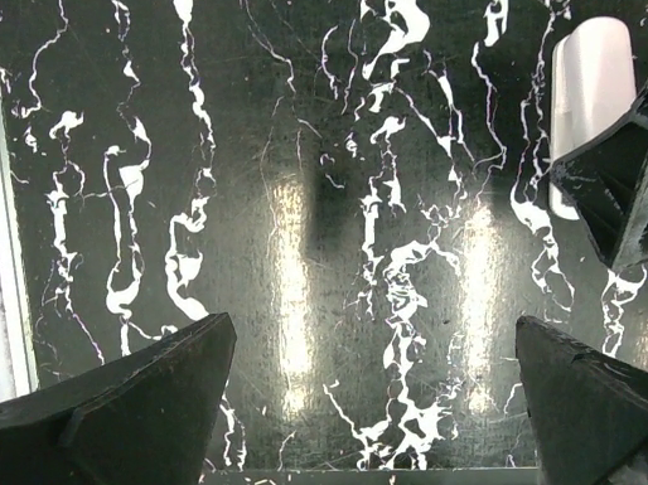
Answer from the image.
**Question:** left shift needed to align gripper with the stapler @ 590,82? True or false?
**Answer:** false

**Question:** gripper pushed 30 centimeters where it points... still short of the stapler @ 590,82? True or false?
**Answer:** false

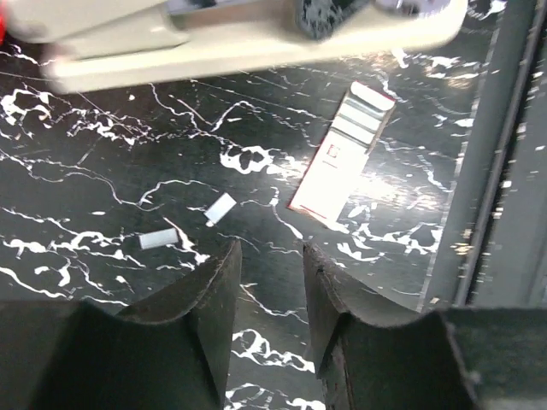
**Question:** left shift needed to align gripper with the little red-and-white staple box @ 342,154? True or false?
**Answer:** false

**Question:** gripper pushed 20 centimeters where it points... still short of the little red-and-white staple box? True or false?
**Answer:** false

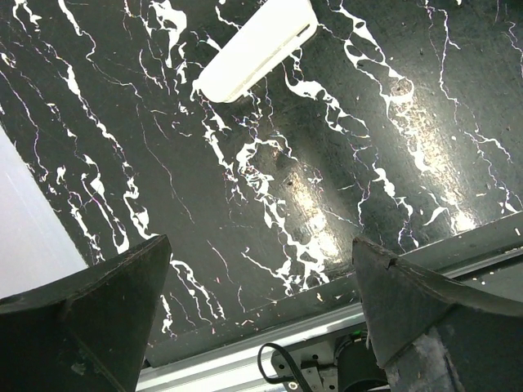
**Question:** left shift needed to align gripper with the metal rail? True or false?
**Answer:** true

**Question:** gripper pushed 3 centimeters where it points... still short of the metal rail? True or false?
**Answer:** false

